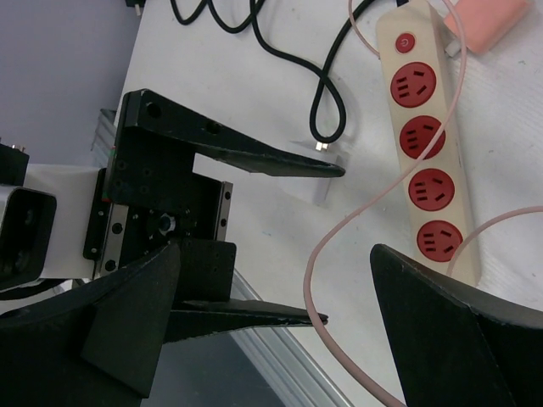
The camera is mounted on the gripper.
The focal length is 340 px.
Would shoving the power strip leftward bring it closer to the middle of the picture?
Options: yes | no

yes

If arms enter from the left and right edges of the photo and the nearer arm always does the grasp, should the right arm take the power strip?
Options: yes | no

yes

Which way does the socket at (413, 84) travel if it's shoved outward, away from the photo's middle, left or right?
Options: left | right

right

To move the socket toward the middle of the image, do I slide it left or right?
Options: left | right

left

